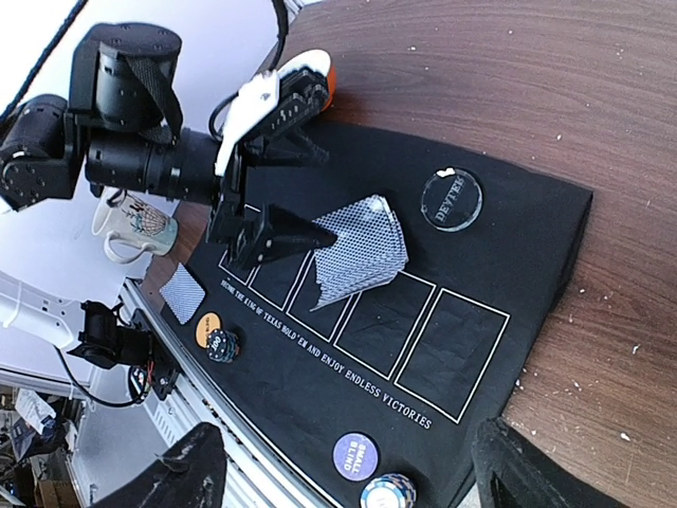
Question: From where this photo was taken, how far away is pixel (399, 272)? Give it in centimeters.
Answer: Approximately 34.0 cm

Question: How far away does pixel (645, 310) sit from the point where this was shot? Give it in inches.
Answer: Approximately 8.3 in

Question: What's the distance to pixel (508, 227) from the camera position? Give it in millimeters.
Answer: Approximately 291 mm

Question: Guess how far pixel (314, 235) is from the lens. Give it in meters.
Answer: Approximately 0.283 m

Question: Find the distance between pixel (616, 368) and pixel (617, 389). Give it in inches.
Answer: Approximately 0.7 in

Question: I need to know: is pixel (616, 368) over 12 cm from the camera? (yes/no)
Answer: Yes

